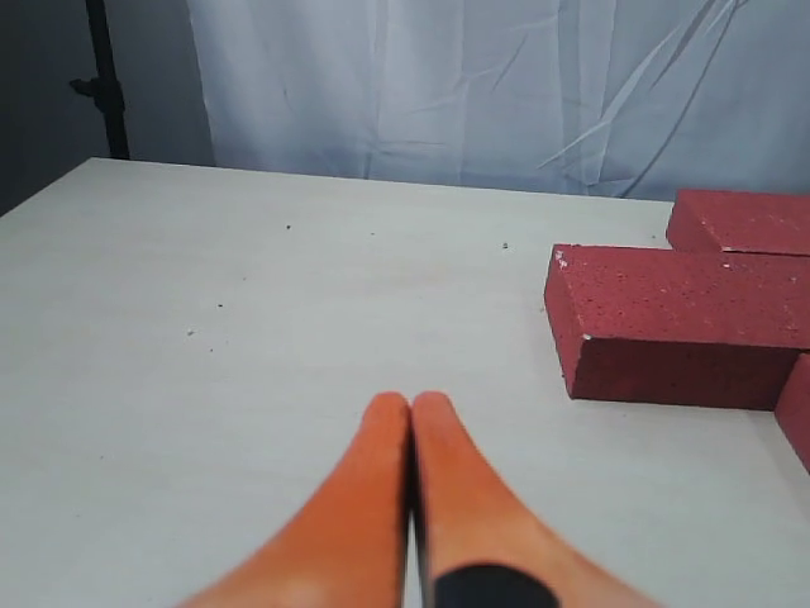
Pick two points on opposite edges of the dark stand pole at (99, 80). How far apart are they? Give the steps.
Physical size ≈ 5.0 cm
Edge pixels: (73, 86), (116, 77)
Size in the image = √((116 - 73)² + (86 - 77)²) = 44 px
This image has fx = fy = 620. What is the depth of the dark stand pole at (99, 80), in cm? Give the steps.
Depth = focal length · physical size / size in the image = 620 · 5.0 / 44 = 70.5 cm
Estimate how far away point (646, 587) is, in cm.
29.3
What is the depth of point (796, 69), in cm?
64.4
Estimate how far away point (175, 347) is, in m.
0.429
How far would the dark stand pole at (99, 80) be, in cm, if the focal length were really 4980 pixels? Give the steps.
Depth = focal length · physical size / size in the image = 4980 · 5.0 / 44 = 565.9 cm
